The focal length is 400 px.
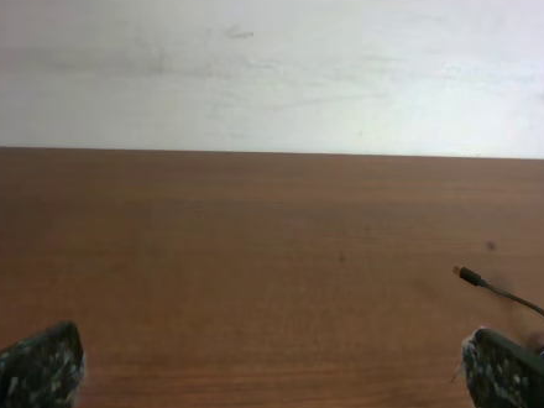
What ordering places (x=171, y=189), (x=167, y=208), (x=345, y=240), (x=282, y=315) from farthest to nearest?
(x=171, y=189)
(x=167, y=208)
(x=345, y=240)
(x=282, y=315)

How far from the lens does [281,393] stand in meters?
0.268

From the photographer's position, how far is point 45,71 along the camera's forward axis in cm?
57.2

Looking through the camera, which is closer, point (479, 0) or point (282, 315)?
point (282, 315)

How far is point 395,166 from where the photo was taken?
0.591m

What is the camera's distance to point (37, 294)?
345 millimetres

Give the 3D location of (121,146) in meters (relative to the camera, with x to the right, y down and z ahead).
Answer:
(-0.232, -0.089, 0.628)

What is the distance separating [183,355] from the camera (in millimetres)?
294

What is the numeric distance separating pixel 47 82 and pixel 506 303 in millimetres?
634

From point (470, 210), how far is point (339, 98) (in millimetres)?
241

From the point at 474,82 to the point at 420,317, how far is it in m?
0.401

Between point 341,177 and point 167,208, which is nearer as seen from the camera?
point 167,208

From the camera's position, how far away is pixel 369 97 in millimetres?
585

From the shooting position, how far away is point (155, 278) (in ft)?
1.203

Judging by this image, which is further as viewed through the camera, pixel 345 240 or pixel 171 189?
pixel 171 189

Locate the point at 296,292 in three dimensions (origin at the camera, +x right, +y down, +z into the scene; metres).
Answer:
(0.021, 0.078, 0.354)

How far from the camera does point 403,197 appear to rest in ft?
1.677

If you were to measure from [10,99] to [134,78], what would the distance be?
0.617 ft

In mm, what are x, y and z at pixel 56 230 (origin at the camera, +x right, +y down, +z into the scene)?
(-227, 28, 428)

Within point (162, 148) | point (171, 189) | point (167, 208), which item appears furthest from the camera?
point (162, 148)

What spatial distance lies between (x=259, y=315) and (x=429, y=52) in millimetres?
443

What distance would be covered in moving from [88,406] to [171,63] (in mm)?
448

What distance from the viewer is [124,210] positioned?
0.466 meters
